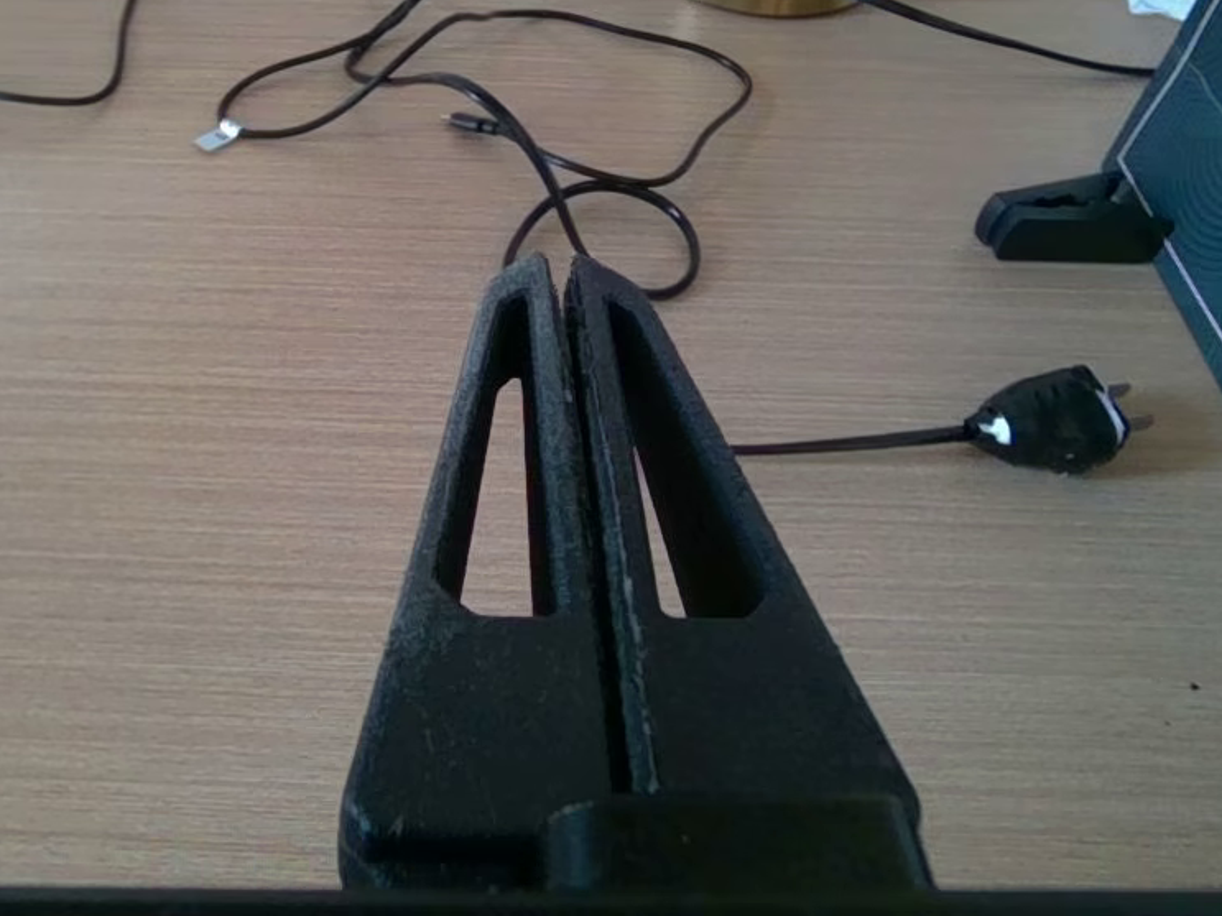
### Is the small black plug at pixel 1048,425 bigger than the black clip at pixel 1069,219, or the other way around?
the black clip

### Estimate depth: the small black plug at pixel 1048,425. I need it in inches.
~13.4 inches

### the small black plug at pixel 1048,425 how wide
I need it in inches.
~1.3 inches

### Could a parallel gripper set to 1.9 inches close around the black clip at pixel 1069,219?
yes

